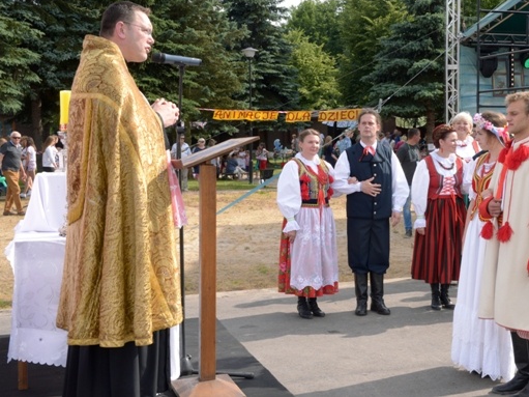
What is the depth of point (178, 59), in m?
4.246
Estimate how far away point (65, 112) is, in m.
4.877
